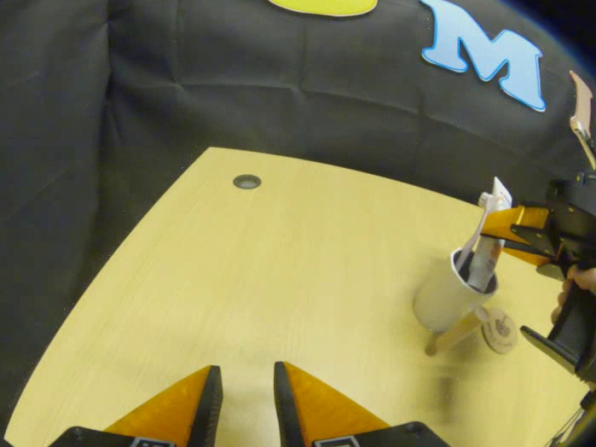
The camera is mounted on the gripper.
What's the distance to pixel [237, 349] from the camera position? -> Close to 10.2 inches.
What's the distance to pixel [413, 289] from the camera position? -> Close to 14.4 inches.
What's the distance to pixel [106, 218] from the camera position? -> Close to 29.7 inches.
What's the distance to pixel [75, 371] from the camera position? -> Close to 7.2 inches.
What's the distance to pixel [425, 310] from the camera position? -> Close to 12.5 inches.
